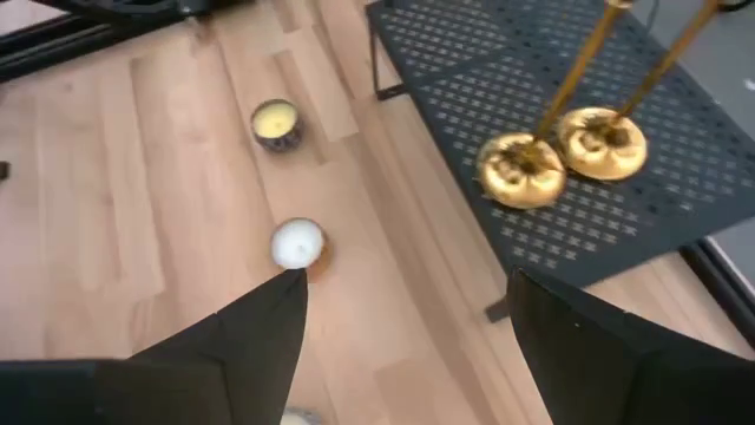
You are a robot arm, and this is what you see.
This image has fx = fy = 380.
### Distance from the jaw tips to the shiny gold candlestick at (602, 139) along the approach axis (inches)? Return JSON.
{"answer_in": 7.4}

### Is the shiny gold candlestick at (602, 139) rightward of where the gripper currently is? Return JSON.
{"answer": true}

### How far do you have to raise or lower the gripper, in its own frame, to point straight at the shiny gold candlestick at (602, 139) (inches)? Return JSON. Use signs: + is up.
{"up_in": 0.3}

